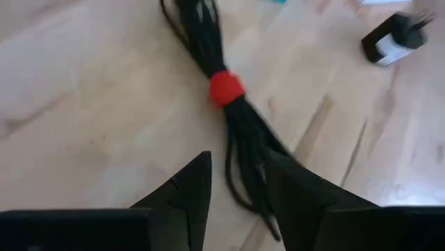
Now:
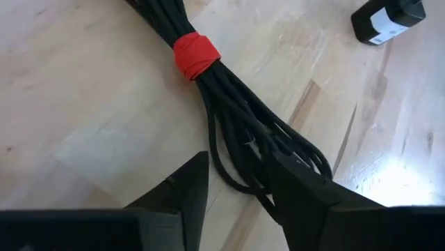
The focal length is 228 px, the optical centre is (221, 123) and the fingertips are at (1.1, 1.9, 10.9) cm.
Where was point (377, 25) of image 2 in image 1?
[384, 49]
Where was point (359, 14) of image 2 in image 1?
[368, 38]
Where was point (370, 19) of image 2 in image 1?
[378, 44]
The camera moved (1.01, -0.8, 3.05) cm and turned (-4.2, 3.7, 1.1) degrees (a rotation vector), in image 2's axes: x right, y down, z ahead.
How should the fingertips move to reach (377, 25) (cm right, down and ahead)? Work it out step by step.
Same point in image 1: (384, 49)
Lens distortion: small
Corrected for the turn = (384, 49) rotated by (4.2, -3.7, -1.1) degrees = (365, 31)
Disparity in x = 365 − 377 = -12 px
Pixels from centre = 365 − 221 = 144 px
Depth = (focal length × move right − pixels from centre × move ahead) / disparity = (228 × 1.01 − 144 × 3.05) / (-12) = (230.28 − 439.2) / (-12) = -208.92 / (-12) = 17.4 cm
Right of the camera ≈ 12.2 cm
Down from the camera ≈ -7.6 cm
From the fingertips = (right, down, depth) − fingertips = (12.2, -7.6, 17.4) − (1.1, 1.9, 10.9) = (11.1, -9.5, 6.5) cm
Between the fingers? no
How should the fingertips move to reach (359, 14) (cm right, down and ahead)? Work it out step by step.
Same point in image 1: (368, 38)
Lens distortion: small
Corrected for the turn = (368, 38) rotated by (4.2, -3.7, -1.1) degrees = (350, 19)
Disparity in x = 350 − 359 = -9 px, too small to triangulate
Estimated depth ≈ 19.5 cm
Right of the camera ≈ 12.1 cm
Down from the camera ≈ -9.5 cm
From the fingertips = (right, down, depth) − fingertips = (12.1, -9.5, 19.5) − (1.1, 1.9, 10.9) = (11.0, -11.4, 8.6) cm
Between the fingers? no
